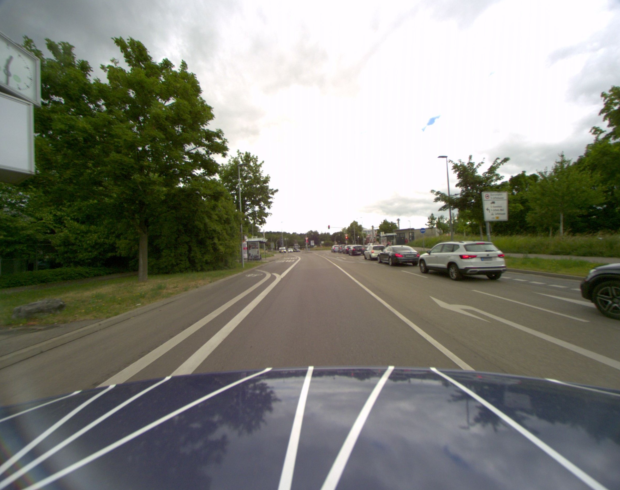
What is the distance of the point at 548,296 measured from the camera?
23.4 feet

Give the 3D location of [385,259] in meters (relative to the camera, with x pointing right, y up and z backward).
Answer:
(5.73, -1.11, -17.85)

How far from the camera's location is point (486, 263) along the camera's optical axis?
8850 millimetres

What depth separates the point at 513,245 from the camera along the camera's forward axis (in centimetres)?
2011

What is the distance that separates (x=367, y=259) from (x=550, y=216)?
15595mm

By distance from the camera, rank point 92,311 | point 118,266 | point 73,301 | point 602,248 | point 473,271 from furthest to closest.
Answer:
point 118,266 → point 602,248 → point 473,271 → point 73,301 → point 92,311

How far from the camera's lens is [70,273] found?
1487 centimetres

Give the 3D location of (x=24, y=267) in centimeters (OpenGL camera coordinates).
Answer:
(-2390, -189, -2006)

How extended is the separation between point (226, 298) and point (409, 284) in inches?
288

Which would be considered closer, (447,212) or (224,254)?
(224,254)

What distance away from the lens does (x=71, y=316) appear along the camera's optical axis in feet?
18.9

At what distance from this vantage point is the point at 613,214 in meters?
18.7

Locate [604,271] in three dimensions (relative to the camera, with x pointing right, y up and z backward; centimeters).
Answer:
(1170, -107, -934)

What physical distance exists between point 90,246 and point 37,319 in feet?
47.9

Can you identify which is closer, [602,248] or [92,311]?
[92,311]

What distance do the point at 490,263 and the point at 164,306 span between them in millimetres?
11191

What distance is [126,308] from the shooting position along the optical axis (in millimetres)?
6447

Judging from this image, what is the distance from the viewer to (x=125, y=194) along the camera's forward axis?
785 cm

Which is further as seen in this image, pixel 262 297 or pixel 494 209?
pixel 494 209

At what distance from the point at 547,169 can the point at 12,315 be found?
27.5 metres

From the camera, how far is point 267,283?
1104cm

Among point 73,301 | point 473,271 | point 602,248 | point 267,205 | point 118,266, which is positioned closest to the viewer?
point 73,301

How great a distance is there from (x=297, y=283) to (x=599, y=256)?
680 inches
